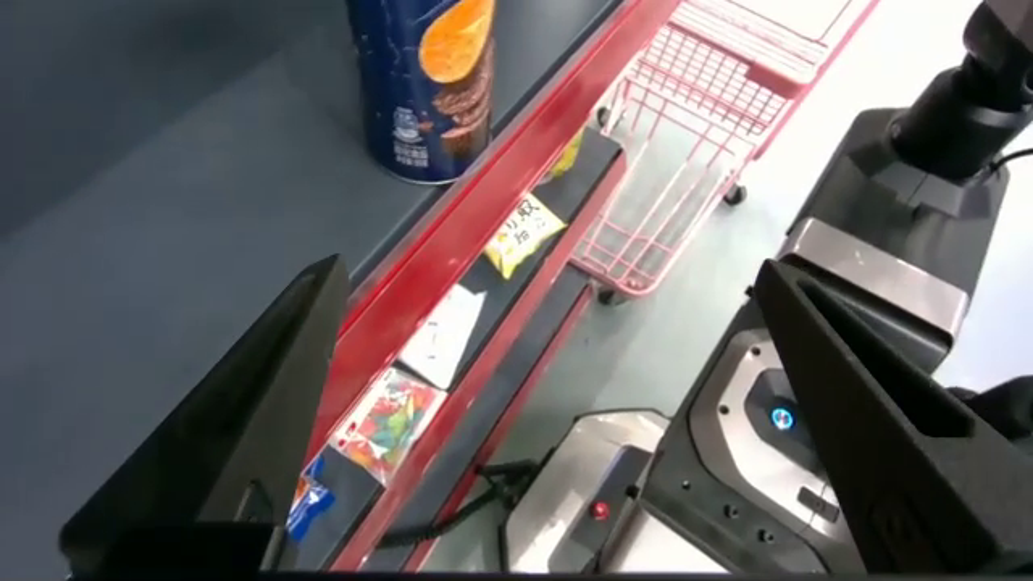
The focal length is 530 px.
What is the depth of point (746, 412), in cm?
38.9
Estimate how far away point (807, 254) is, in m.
0.441
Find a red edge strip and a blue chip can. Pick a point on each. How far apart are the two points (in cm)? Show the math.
Red edge strip: at (568, 325), depth ≈ 122.3 cm
Blue chip can: at (425, 42), depth ≈ 20.5 cm
Difference in the image plane ≈ 22.6 cm
Depth difference = 122.3 − 20.5 = 101.8 cm
Total distance = √(difference in the image plane² + depth difference²) = √(22.6² + 101.8²) = 104.3 cm
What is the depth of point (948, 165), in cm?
47.2
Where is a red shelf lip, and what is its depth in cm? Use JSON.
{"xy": [414, 276], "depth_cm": 26.6}
